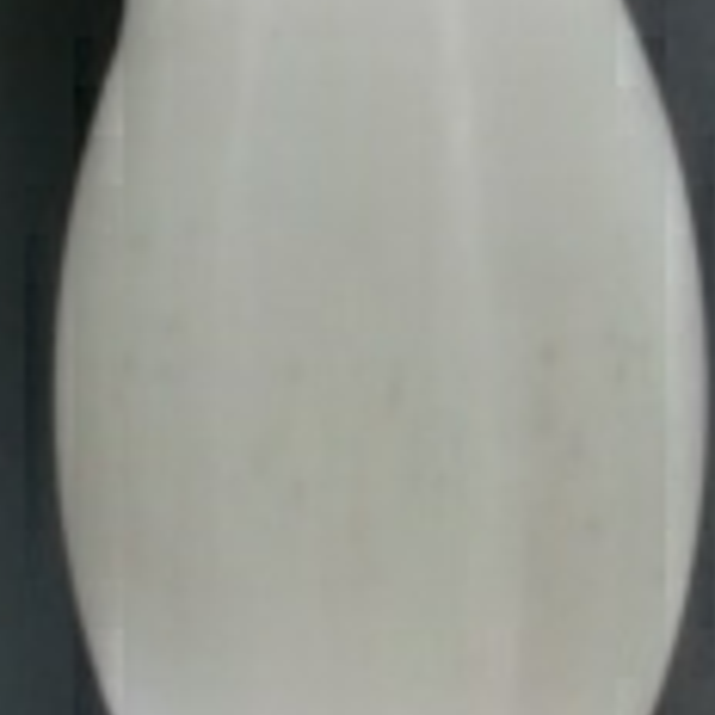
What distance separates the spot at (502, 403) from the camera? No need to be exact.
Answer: The spot at (502, 403) has a depth from the camera of 0.07 m.
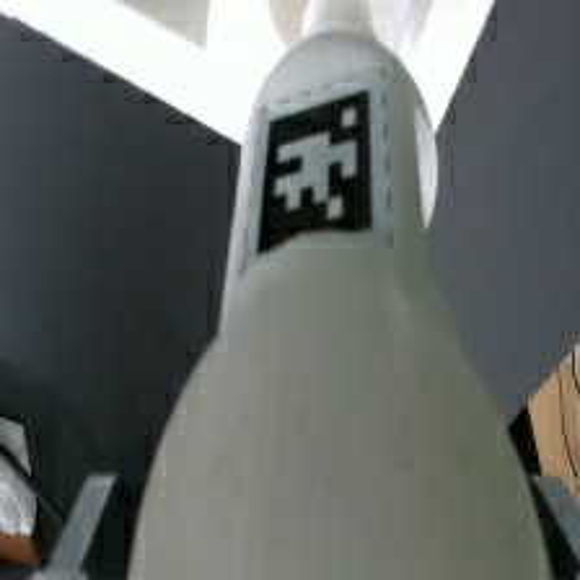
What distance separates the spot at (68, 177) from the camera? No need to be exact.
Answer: The spot at (68, 177) has a depth from the camera of 0.24 m.
